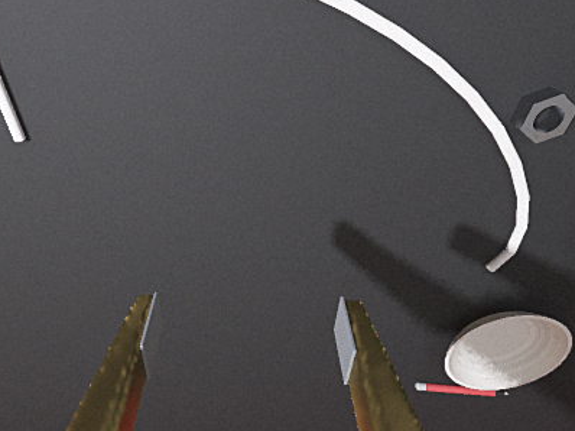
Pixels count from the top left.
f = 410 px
Input: I want to know how far the bowl at 507,350 is from the camera. [cm] Round it.
Output: 39
Input: Need to know how much deeper the point at 263,418 is than the nut at 549,122. [cm] Round it.
Output: 18
Input: the point at 419,42 further from lens than the pen at 455,389
Write 1 for yes and 0 for no.
Output: 0
Input: At what distance from the camera does the point at 228,252 appear, in cm? Round it.
Output: 32
